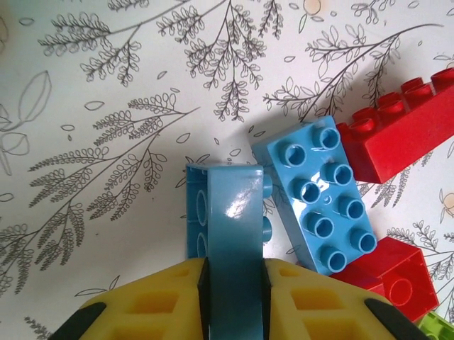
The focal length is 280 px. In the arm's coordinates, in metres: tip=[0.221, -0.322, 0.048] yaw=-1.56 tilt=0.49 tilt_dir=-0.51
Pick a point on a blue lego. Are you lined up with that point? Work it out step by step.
Blue lego: at (230, 205)
Spot straight below the gripper: (234, 271)
Offset right in the image ≈ -0.003 m
Offset up in the image ≈ 0.023 m
Image right, in the arm's axes = (cos(yaw), sin(yaw)) = (cos(-1.56), sin(-1.56)) = (0.011, -1.000)
Image up, in the arm's axes = (-sin(yaw), cos(yaw)) = (1.000, 0.011)
Move = offset right × image right + offset up × image up = -0.003 × (0.011, -1.000) + 0.023 × (1.000, 0.011) = (0.023, 0.003) m
Target = tip + move = (0.221, -0.322) + (0.023, 0.003) = (0.244, -0.319) m
Length of the move = √(0.023² + 0.003²) = 0.023 m
Lined up (within 0.02 m)? 0.023 ≥ 0.02, so no
